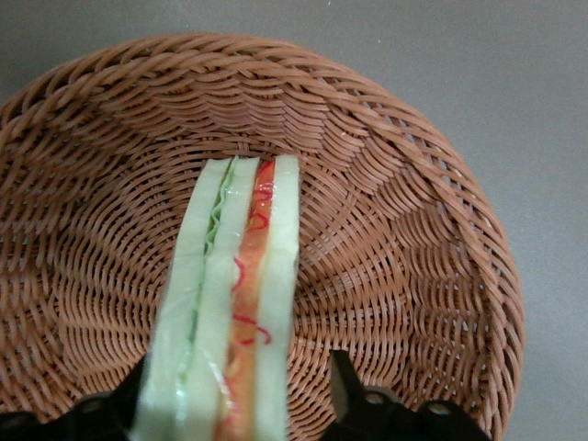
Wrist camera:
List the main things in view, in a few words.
Wicker basket, toy-like sandwich or hot dog, black gripper fingers, grey surface
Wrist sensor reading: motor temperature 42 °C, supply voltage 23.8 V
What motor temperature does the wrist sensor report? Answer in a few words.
42 °C
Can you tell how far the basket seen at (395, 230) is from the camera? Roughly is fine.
~19 cm
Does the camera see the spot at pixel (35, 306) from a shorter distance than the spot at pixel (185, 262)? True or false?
false
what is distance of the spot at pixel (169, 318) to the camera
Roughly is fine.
~12 cm
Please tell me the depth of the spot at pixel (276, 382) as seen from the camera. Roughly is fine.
~12 cm
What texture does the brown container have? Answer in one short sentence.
It has a woven, wicker-like texture with a braided rim.
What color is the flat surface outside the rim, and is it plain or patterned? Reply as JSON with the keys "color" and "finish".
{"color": "grey", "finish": "plain"}
